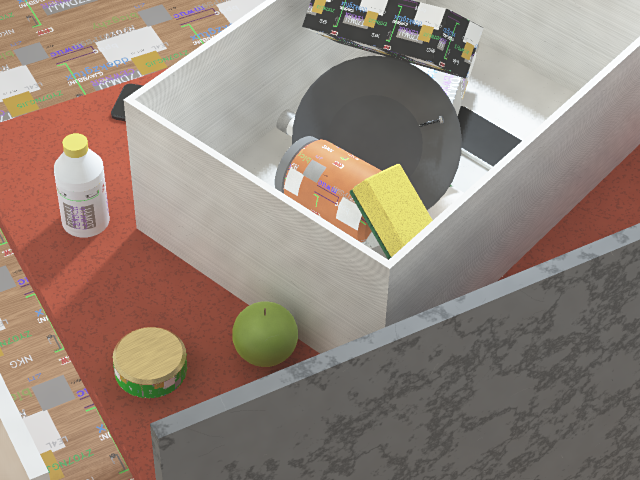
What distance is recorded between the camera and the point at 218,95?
1898 millimetres

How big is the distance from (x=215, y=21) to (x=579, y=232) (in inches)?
60.71

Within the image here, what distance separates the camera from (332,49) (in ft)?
6.78

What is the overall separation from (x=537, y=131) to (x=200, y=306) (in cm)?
45.9

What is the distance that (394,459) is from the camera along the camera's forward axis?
1.70 meters

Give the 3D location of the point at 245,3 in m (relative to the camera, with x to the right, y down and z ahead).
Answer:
(-0.166, -0.526, 3.332)

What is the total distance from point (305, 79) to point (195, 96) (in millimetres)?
237

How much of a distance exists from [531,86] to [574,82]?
2.38 inches

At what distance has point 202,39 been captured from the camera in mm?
3245

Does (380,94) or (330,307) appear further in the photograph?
(380,94)

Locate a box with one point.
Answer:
(399, 31)

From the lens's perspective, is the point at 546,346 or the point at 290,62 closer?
the point at 546,346

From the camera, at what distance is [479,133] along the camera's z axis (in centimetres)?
203.7

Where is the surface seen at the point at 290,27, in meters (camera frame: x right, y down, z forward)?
(-0.038, -0.276, 1.951)

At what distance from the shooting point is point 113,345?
5.870ft

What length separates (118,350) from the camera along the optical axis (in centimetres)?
174.0

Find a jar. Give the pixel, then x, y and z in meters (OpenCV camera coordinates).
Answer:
(326, 184), at (0.007, -0.064, 1.729)

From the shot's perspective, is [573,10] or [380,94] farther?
[573,10]

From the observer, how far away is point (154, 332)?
175.9 centimetres
